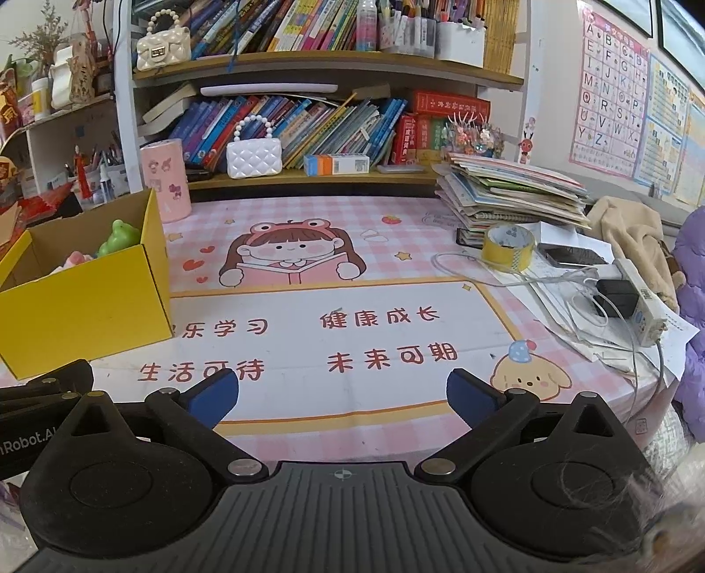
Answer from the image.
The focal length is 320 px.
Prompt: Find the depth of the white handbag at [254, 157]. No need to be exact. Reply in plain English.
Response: 66cm from the camera.

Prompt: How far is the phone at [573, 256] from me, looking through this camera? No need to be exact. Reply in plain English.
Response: Looks like 48cm.

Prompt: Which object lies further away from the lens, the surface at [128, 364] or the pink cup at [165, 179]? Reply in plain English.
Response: The pink cup at [165, 179] is further away.

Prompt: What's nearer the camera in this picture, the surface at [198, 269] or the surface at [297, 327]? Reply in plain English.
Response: I'd say the surface at [297, 327].

